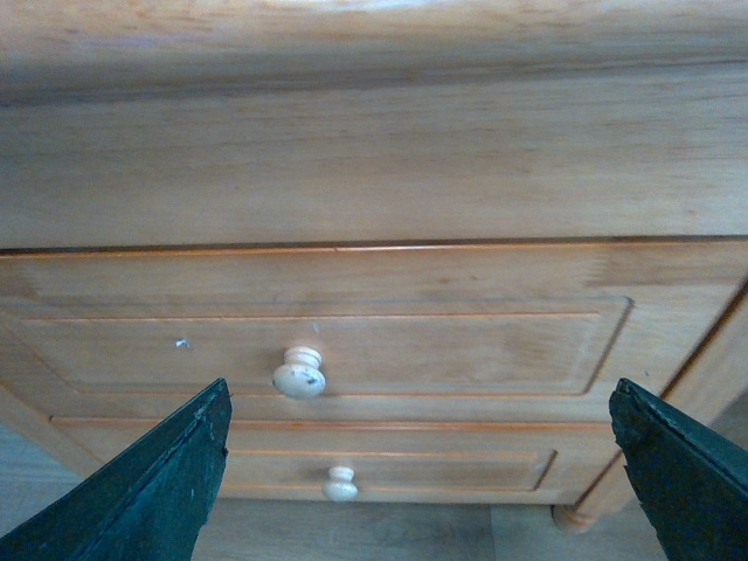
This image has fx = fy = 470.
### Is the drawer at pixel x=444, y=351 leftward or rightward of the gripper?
right

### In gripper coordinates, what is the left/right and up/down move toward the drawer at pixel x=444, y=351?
right 2.4 centimetres and down 6.7 centimetres

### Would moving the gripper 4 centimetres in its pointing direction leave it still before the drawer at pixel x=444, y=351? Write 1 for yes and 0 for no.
1

